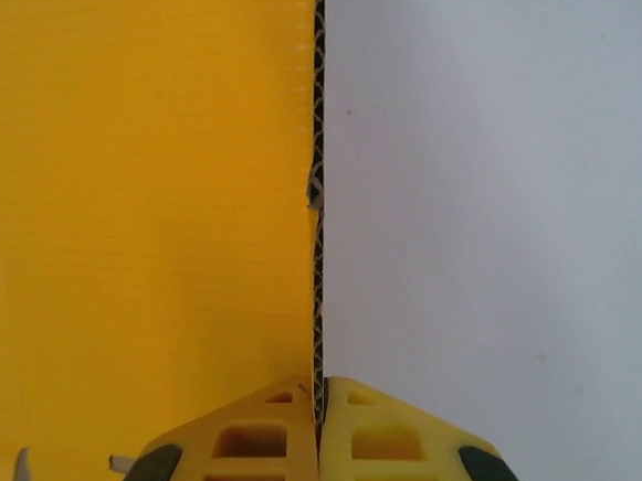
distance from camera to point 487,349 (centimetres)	23.3
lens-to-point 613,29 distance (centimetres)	29.8
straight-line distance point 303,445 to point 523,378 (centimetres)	21.5
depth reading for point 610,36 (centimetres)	29.6
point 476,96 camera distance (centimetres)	24.8
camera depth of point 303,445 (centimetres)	6.5
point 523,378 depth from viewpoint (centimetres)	23.9
